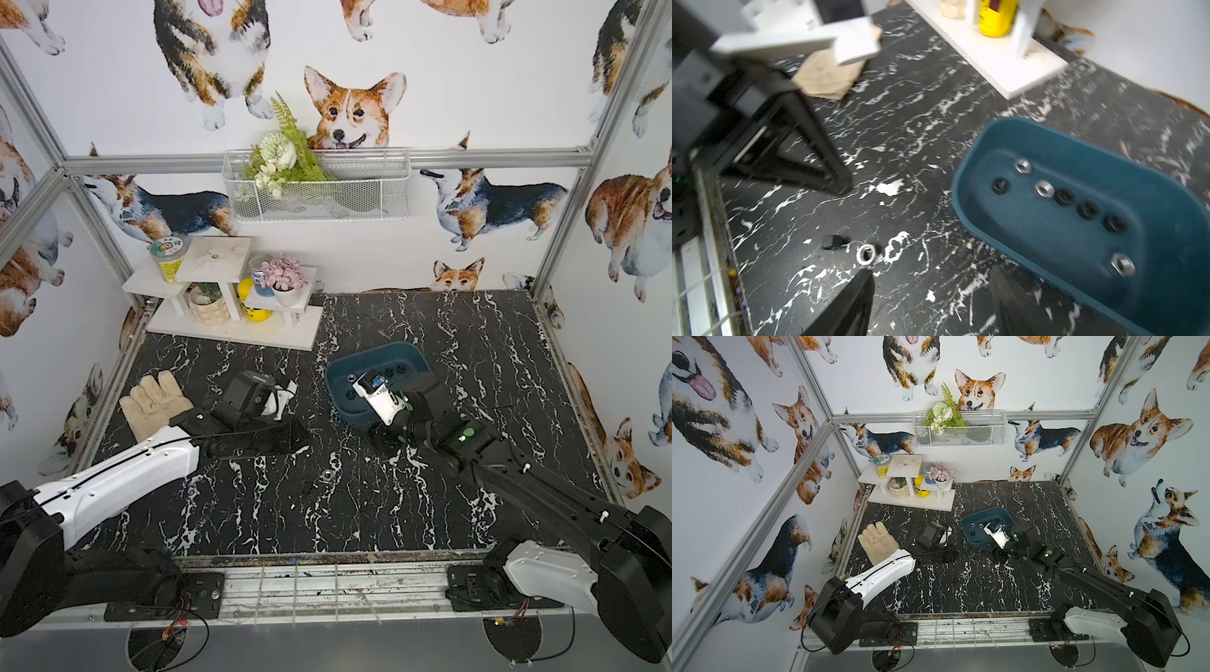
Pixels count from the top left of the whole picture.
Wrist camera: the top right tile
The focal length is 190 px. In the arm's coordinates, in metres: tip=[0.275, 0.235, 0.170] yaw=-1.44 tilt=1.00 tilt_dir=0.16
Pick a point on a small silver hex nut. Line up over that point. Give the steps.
Small silver hex nut: pixel (866, 254)
Going straight down, the gripper lands at: (938, 284)
Gap right in the image ≈ -0.096 m
Gap up in the image ≈ 0.032 m
Image right, in the arm's axes = (cos(yaw), sin(yaw)) = (cos(-1.44), sin(-1.44)) = (0.130, -0.991)
Image up, in the arm's axes = (-sin(yaw), cos(yaw)) = (0.991, 0.130)
Move = gap right × image right + gap up × image up = -0.096 × (0.130, -0.991) + 0.032 × (0.991, 0.130) = (0.019, 0.099) m
New position = tip + move = (0.275, 0.235) + (0.019, 0.099) = (0.294, 0.334) m
Length of the move = √(0.019² + 0.099²) = 0.101 m
Already lined up (within 0.02 m)? 0.101 ≥ 0.02, so no
